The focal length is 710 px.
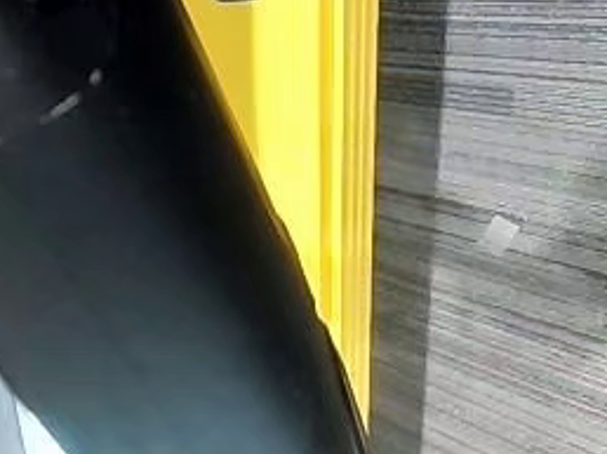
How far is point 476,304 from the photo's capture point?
2.622 feet

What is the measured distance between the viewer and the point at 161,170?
0.217ft

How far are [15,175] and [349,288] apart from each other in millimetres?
587

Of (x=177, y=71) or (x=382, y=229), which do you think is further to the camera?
(x=382, y=229)

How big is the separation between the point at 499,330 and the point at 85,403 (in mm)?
755

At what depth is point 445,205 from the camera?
2.569ft

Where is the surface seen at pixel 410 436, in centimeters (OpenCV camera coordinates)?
(12.8, 26.1, 92.2)

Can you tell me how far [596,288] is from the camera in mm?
710

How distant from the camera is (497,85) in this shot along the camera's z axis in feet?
2.321

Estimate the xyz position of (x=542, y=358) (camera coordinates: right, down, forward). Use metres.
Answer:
(0.242, 0.135, 0.770)

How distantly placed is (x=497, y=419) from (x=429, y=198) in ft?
0.852

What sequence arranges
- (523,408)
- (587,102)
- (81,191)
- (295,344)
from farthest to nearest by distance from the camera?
(523,408) → (587,102) → (295,344) → (81,191)

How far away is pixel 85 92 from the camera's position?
59mm

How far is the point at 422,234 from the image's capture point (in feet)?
2.669

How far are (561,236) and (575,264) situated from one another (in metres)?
0.030

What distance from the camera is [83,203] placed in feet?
0.208

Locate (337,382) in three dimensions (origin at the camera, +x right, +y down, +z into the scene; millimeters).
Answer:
(4, 21, 100)

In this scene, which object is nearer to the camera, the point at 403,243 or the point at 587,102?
the point at 587,102

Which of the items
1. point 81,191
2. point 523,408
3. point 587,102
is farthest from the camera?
point 523,408

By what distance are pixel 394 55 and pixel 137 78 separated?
0.729m

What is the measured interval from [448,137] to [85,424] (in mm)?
708

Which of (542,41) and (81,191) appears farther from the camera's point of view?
(542,41)

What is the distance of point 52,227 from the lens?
0.064 m
